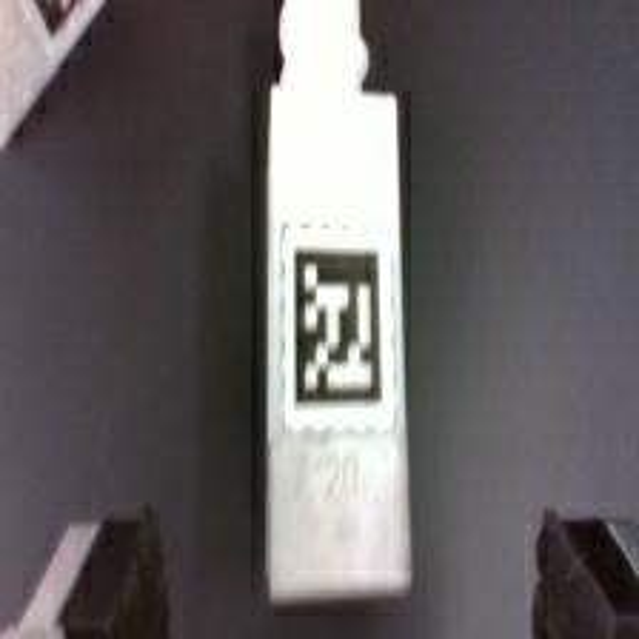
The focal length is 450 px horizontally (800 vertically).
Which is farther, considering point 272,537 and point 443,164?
point 443,164

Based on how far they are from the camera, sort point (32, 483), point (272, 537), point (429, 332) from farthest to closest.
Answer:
point (429, 332) > point (32, 483) > point (272, 537)

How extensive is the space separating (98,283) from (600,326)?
0.153 m

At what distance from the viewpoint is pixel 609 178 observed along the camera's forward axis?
15.4 centimetres

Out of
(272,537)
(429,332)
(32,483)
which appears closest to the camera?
(272,537)

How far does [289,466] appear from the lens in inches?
3.76

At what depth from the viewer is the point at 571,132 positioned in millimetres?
154

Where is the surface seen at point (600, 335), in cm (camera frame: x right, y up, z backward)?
(8.9, -0.4, -14.6)

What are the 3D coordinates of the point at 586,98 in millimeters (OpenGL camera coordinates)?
(91, 42, -156)

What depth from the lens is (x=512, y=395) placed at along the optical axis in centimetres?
13.9

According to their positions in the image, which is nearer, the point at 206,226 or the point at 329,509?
the point at 329,509

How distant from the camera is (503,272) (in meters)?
0.143

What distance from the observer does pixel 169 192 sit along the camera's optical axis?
0.424ft

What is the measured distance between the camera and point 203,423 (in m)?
0.123

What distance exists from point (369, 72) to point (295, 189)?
5.3cm

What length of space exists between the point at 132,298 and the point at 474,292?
101mm

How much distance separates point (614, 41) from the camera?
0.529 feet

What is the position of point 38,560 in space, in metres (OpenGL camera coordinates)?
(-0.072, -0.035, -0.113)

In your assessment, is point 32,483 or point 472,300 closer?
point 32,483

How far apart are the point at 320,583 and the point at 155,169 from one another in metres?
0.081

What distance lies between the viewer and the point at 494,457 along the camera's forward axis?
0.135 m

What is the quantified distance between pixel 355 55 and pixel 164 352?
68 mm
